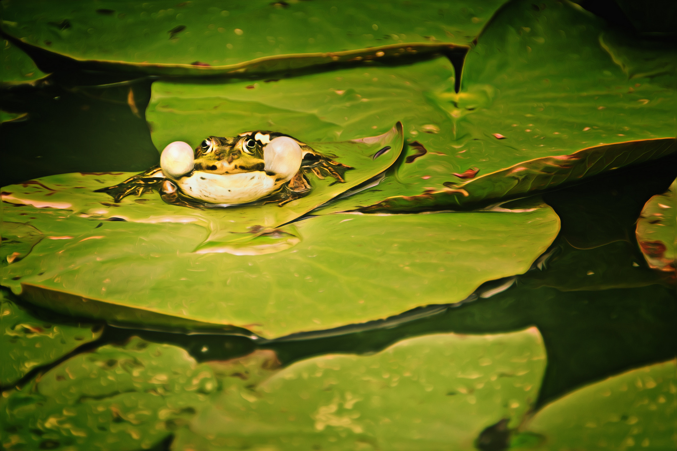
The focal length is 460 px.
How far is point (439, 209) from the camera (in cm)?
16.0
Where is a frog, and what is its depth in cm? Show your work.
Position in the image: (233, 172)
Edges: (95, 191), (349, 166)
Size in pixels = √((349 − 95)² + (191 − 166)²) = 255 px
Real size ≈ 9.3 cm
Depth = focal length × real size ÷ size in pixels = 460 × 9.3 ÷ 255 = 16.8 cm
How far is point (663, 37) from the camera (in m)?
0.213
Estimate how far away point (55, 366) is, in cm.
11.7
